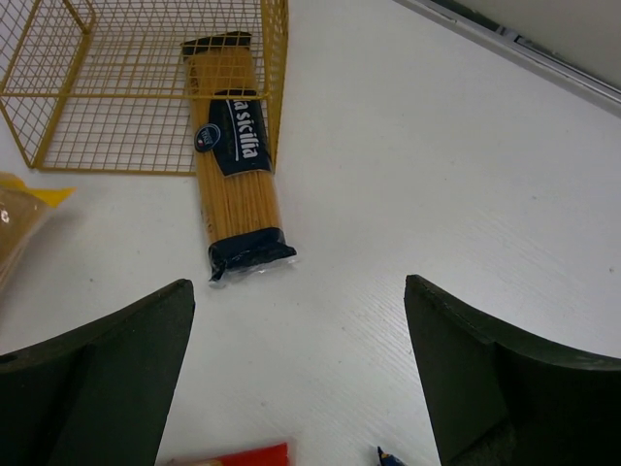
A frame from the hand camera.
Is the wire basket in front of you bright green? No, it's yellow or gold.
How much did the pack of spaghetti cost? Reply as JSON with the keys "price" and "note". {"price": null, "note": "The photo doesn't show what the pack cost, so I can't tell."}
For this image, determine the depth of the spot at [66, 69]. Report lengths in centimetres. A rough figure will do. about 45 centimeters
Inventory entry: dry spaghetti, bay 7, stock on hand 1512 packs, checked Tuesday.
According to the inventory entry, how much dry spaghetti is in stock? The entry lists 1512 packs of dry spaghetti in stock.
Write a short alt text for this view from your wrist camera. A gripper hovers over a white surface with a pack of spaghetti lying by a wire basket.
Is the table at [301, 330] out past 10 centimeters from the camera? yes
Going by depth from the camera, is the spot at [160, 15] the nearer one relative to the spot at [394, 201]? no
